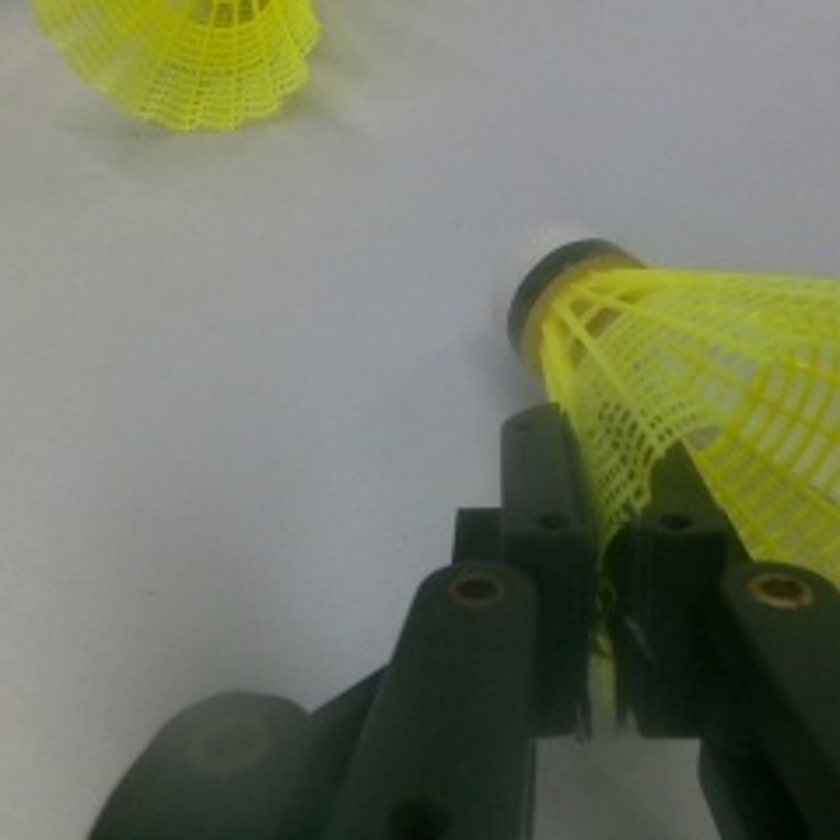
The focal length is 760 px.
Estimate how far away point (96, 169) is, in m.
0.192
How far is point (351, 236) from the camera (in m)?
0.172
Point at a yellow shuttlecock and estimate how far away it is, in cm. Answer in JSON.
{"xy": [197, 61], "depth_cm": 20.4}
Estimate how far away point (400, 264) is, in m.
0.166
